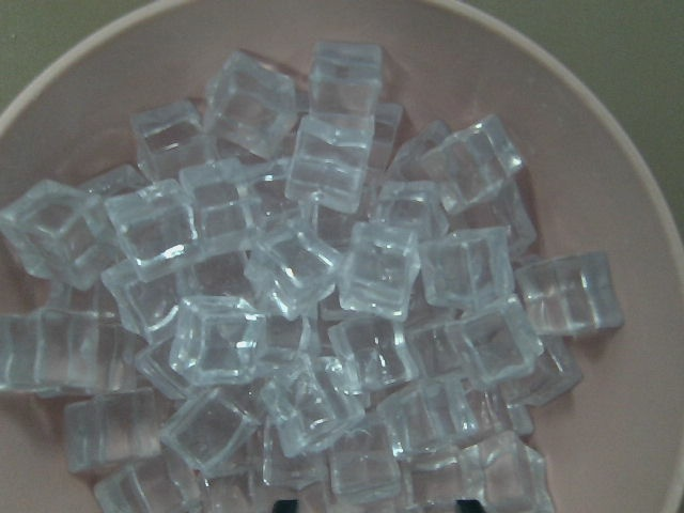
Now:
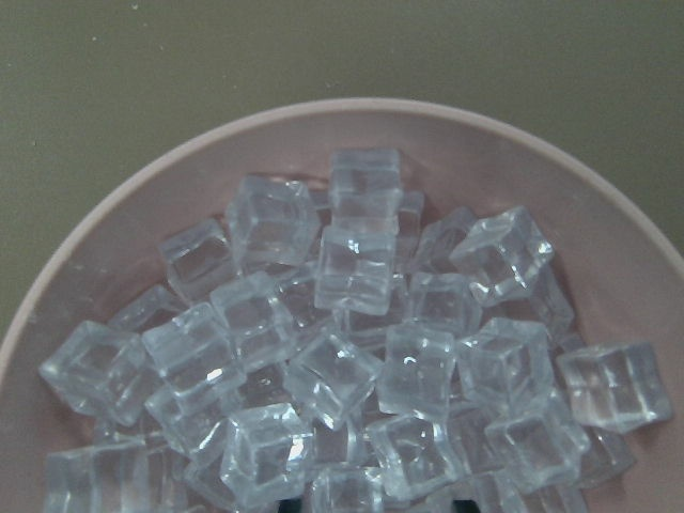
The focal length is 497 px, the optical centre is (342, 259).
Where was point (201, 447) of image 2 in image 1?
[156, 327]
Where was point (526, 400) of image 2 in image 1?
[486, 303]
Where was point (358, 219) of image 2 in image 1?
[336, 116]
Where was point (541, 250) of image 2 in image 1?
[511, 163]
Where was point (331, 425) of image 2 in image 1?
[287, 314]
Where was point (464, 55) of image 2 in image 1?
out of view
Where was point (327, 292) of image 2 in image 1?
[299, 182]
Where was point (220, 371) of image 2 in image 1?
[181, 247]
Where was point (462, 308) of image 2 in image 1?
[429, 215]
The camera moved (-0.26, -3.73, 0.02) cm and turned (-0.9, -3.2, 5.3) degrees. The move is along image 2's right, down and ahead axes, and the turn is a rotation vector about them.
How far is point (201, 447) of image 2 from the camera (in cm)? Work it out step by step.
In image 1: (156, 327)
Lens distortion: small
Corrected for the turn = (156, 327) rotated by (0.9, 3.2, -5.3) degrees = (194, 333)
Shift in y = 333 − 447 = -114 px
Pixels from centre = 333 − 259 = 74 px
Depth = (focal length × move down − pixels from centre × move ahead) / shift = (497 × (-3.73) − 74 × 0.02) / (-114) = (-1853.81 − 1.48) / (-114) = -1855.29 / (-114) = 16.3 cm
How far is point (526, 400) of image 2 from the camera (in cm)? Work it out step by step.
In image 1: (486, 303)
Lens distortion: small
Corrected for the turn = (486, 303) rotated by (0.9, 3.2, -5.3) degrees = (520, 281)
Shift in y = 281 − 400 = -119 px
Pixels from centre = 281 − 259 = 22 px
Depth = (focal length × move down − pixels from centre × move ahead) / shift = (497 × (-3.73) − 22 × 0.02) / (-119) = (-1853.81 − 0.44) / (-119) = -1854.25 / (-119) = 15.6 cm
